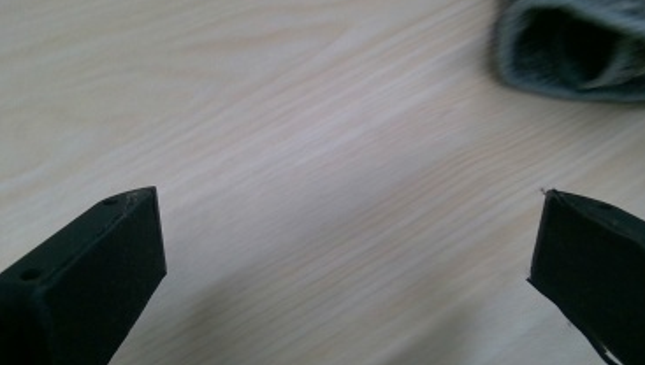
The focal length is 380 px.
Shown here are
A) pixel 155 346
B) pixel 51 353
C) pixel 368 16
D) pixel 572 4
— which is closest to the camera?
pixel 51 353

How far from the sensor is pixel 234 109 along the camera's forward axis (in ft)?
0.48

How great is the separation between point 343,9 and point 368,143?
0.07 m

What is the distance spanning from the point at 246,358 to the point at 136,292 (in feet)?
0.14

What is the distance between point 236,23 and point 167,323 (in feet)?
0.42

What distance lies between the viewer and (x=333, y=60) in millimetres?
160

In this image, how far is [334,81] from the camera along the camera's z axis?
15.5cm

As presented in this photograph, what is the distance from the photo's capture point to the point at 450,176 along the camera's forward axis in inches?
5.35

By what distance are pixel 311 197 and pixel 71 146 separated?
0.09 metres

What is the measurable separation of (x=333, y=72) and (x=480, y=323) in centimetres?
10.6

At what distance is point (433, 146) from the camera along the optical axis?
0.465 ft

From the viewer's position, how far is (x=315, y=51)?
6.39 inches

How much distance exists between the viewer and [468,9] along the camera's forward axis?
7.08 inches

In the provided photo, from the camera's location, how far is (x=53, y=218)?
12.1 cm

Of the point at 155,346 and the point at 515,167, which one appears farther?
the point at 515,167

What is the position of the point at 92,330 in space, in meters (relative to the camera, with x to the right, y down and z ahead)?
(-0.039, 0.025, 0.063)

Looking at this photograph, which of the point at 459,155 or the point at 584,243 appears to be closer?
the point at 584,243

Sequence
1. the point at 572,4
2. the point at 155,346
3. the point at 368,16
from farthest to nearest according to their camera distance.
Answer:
the point at 368,16 > the point at 572,4 > the point at 155,346

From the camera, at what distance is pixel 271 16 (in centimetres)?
17.2

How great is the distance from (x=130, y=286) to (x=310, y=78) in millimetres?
108

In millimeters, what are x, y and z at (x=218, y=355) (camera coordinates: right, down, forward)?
(-29, 48, 105)

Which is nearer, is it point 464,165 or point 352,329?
point 352,329

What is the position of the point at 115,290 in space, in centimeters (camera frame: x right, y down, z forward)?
(-3.8, 2.0, 6.9)
